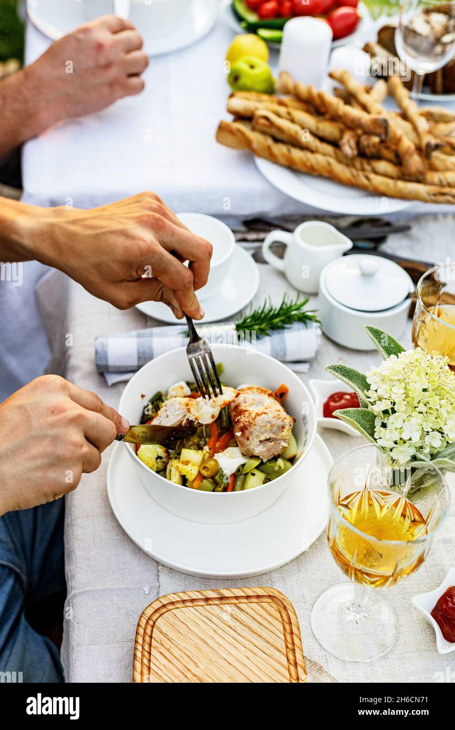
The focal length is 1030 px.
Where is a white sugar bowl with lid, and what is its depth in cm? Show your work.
Position in the image: (363, 299)
Opposite edges: (320, 321), (408, 275)
Span in the image = √((408 − 320)² + (321 − 275)²) = 99 px
True span ≈ 10.3 cm
Depth = focal length × true span / span in the image = 1030 × 10.3 / 99 = 107.2 cm
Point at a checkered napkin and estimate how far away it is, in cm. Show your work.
Position in the image: (174, 337)
Opposite edges: (95, 353), (318, 340)
Span in the image = √((318 − 95)² + (353 − 340)²) = 223 px
True span ≈ 22.7 cm
Depth = focal length × true span / span in the image = 1030 × 22.7 / 223 = 104.8 cm
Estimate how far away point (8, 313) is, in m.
1.25
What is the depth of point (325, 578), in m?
0.90
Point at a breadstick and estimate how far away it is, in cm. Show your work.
Position in the image: (291, 114)
Opposite edges: (228, 101), (342, 132)
Span in the image = √((342 − 228)² + (132 − 101)²) = 118 px
True span ≈ 14.0 cm
Depth = focal length × true span / span in the image = 1030 × 14.0 / 118 = 122.2 cm
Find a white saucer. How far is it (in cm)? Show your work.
Position in the image: (224, 540)
Opposite edges: (121, 522), (327, 520)
Span in the image = √((327 − 121)² + (522 − 520)²) = 206 px
True span ≈ 18.2 cm
Depth = focal length × true span / span in the image = 1030 × 18.2 / 206 = 91.0 cm
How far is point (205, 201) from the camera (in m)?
1.25
